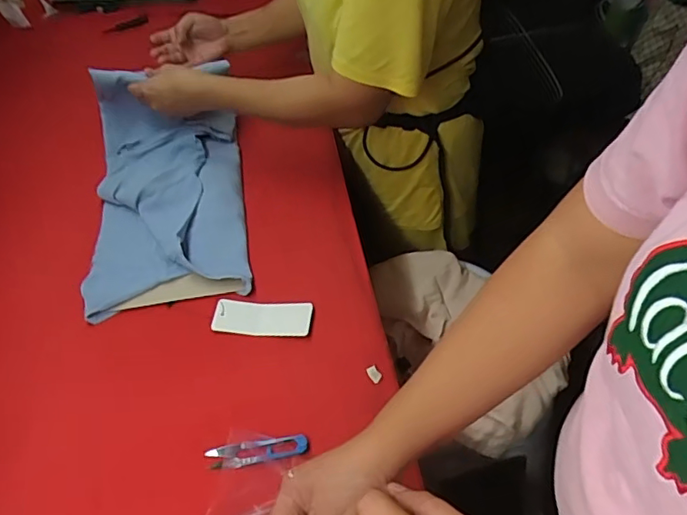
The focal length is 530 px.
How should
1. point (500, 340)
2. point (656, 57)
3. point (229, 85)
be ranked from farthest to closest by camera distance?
point (656, 57) → point (229, 85) → point (500, 340)

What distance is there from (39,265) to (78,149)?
0.21 meters

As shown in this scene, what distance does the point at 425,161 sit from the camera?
86.9 cm

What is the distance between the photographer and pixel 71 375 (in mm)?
629

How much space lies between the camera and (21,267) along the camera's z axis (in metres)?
0.74

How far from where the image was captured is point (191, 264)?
2.283 feet

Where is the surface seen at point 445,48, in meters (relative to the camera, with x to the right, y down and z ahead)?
(0.140, -0.288, 0.734)

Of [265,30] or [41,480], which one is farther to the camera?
[265,30]

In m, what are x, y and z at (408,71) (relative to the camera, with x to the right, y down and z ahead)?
(0.081, -0.234, 0.666)

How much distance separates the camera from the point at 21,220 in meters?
0.80

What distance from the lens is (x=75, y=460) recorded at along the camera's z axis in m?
0.56

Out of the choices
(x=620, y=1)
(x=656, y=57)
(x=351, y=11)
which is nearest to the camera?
(x=351, y=11)

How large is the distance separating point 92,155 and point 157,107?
0.16 m

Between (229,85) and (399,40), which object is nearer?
(399,40)

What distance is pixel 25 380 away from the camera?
0.64m

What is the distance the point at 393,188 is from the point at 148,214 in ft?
1.32

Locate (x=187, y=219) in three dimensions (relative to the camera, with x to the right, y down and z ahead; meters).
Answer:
(-0.216, -0.053, 0.737)

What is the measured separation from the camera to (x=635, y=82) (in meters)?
1.43

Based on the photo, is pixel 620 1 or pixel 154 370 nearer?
pixel 154 370

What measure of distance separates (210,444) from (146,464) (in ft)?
0.23

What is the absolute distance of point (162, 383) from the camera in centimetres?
60.5

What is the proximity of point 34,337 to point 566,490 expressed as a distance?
635mm

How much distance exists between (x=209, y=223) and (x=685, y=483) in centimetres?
63.2
